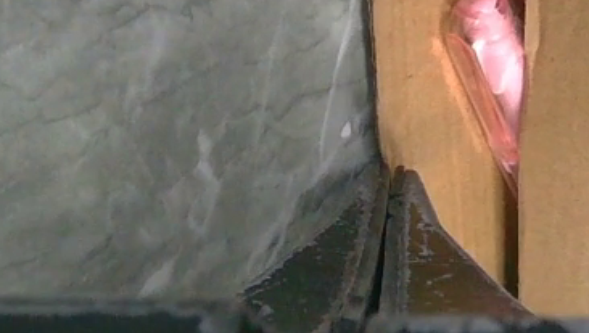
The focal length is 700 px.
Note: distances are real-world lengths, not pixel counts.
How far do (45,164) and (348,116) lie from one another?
5.7cm

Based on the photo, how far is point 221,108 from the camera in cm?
12.7

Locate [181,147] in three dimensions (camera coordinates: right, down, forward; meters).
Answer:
(-0.019, -0.004, 0.126)

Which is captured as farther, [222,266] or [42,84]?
[222,266]

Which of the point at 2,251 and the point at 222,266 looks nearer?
the point at 2,251

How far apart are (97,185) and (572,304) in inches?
4.48

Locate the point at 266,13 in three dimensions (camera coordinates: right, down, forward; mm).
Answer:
(-5, -27, 125)

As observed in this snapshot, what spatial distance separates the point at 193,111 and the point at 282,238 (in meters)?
0.035

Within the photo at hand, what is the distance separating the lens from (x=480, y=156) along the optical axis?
163 millimetres

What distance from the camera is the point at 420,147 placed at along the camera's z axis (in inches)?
5.99

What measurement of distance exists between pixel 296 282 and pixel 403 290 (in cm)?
1.3

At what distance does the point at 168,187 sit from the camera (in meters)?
0.127

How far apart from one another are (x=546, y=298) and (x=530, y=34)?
0.069 metres

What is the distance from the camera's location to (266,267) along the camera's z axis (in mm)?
146

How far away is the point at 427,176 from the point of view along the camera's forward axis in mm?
156

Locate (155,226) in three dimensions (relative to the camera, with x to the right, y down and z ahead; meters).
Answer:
(-0.023, 0.010, 0.129)

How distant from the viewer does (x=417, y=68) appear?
14.4cm

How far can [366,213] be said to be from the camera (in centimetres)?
11.4

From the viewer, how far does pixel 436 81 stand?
0.148 metres

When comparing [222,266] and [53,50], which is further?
[222,266]
